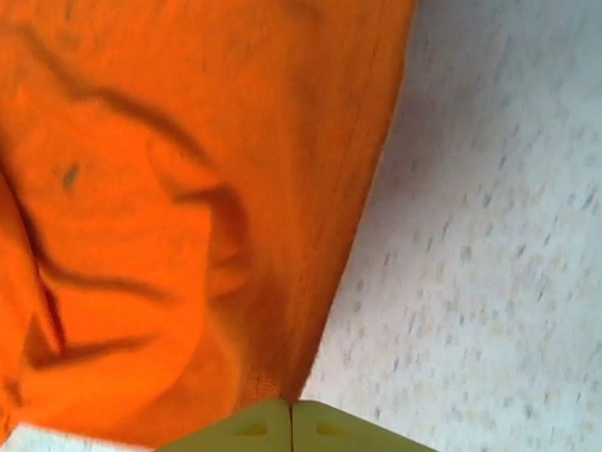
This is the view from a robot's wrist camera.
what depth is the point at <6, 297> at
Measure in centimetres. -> 35.9 centimetres
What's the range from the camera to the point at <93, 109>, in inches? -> 12.8 inches
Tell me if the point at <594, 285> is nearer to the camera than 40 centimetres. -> yes
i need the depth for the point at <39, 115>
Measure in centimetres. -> 35.6 centimetres
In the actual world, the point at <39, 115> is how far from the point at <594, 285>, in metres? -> 0.337 metres
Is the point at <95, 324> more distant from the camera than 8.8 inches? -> yes
